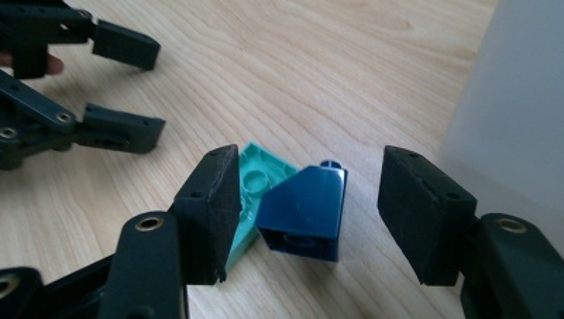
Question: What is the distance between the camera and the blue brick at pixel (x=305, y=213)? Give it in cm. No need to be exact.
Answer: 11

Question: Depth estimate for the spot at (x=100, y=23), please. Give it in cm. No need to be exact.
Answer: 20

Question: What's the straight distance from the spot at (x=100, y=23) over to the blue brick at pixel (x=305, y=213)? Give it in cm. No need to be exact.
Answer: 19

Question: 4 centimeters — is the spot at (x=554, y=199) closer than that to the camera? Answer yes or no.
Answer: No.

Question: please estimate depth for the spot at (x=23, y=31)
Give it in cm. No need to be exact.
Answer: 17

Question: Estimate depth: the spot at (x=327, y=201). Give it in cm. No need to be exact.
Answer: 12

